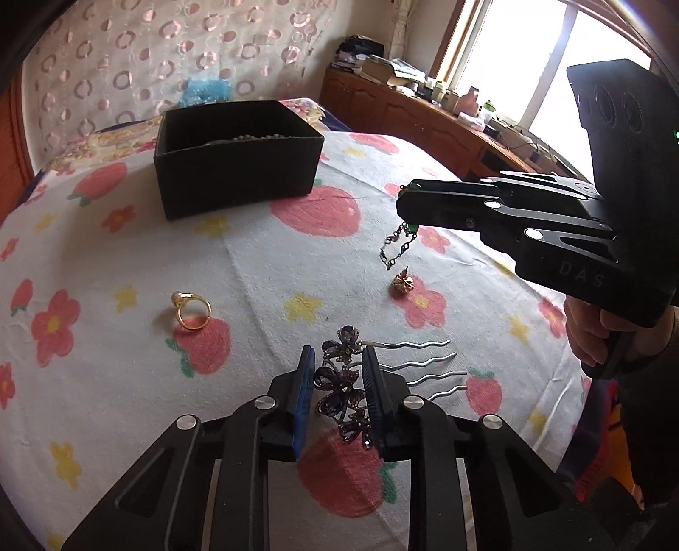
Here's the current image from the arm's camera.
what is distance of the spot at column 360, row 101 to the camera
roughly 1528 millimeters
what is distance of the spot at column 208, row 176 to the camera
roughly 157 millimeters
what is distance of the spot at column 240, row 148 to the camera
roughly 153 millimeters
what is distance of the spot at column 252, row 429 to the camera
roughly 65 millimeters
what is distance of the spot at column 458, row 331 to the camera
roughly 171 millimeters
